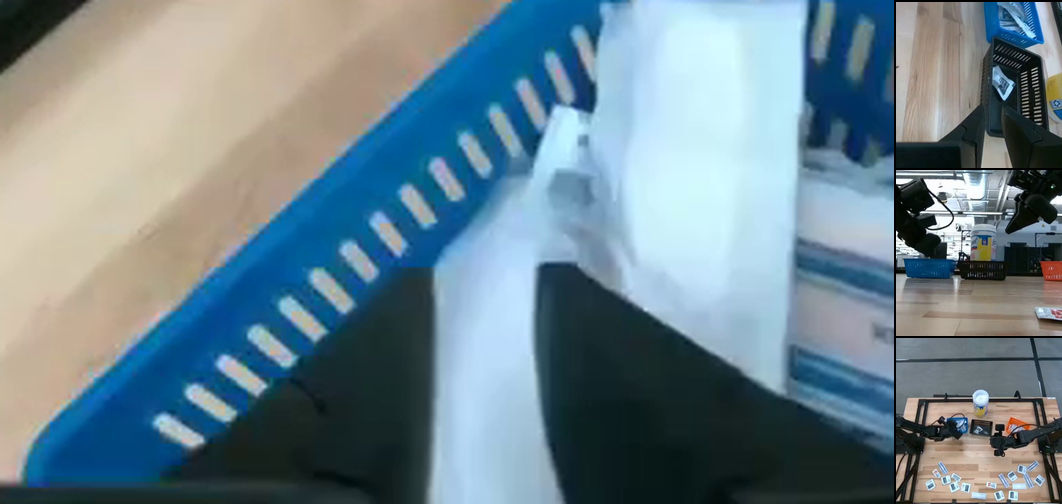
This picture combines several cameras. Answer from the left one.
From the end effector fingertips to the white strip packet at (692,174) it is 5 cm.
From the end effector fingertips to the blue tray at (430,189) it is 5 cm.
